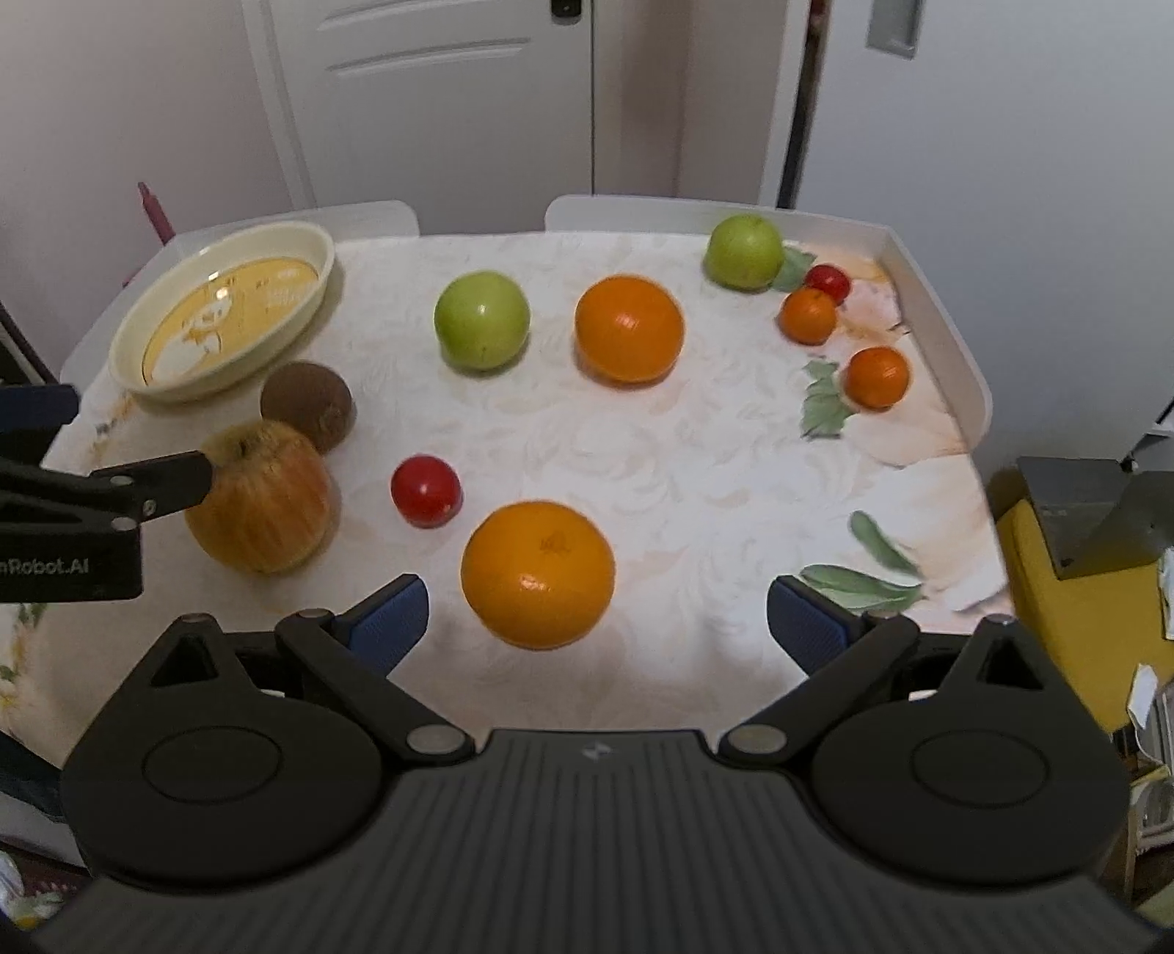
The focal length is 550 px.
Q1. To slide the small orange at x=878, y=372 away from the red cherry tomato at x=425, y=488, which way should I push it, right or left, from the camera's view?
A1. right

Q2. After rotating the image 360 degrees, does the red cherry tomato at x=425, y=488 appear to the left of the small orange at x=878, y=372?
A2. yes

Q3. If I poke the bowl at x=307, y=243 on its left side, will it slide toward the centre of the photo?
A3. yes

